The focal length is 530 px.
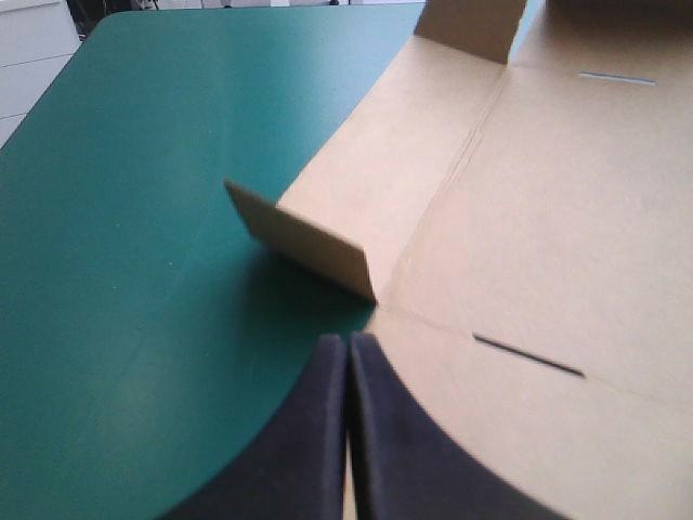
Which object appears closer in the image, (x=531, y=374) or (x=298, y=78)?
(x=531, y=374)

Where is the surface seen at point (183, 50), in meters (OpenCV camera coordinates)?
(-0.182, -0.211, 0.620)

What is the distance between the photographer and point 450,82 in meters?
0.426

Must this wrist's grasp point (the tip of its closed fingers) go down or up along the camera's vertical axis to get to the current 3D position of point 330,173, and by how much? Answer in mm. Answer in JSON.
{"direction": "up", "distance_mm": 73}

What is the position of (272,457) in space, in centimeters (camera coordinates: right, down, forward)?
(-0.9, 3.0, 7.2)

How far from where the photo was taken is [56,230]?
39.5cm

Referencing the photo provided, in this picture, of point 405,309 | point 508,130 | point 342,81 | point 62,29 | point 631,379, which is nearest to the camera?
point 631,379

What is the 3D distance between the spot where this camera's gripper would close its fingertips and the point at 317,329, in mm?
206

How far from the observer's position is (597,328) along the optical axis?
28.3cm

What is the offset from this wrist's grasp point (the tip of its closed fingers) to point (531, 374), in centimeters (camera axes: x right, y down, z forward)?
(9.4, 4.0, 15.2)

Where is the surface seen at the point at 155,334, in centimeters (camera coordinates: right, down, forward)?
(-11.2, 6.1, 32.4)

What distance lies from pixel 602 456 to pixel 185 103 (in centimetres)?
45.6

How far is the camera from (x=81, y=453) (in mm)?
271

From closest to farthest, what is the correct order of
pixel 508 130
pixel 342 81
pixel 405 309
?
1. pixel 405 309
2. pixel 508 130
3. pixel 342 81

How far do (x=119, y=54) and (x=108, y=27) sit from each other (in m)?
0.084

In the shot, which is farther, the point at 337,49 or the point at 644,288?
the point at 337,49

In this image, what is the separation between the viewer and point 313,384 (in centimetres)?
9.3

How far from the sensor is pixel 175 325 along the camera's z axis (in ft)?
1.077

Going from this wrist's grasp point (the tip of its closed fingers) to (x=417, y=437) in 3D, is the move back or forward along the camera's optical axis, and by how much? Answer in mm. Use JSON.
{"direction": "back", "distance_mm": 44}

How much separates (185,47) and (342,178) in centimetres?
36.1

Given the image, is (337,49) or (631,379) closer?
(631,379)

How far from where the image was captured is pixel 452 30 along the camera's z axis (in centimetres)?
44.3

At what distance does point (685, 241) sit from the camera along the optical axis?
0.315 meters

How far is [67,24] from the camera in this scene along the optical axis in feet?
3.943

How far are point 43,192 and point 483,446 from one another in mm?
374

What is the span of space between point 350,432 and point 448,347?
19.9cm

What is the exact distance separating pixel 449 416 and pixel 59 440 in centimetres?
19.9
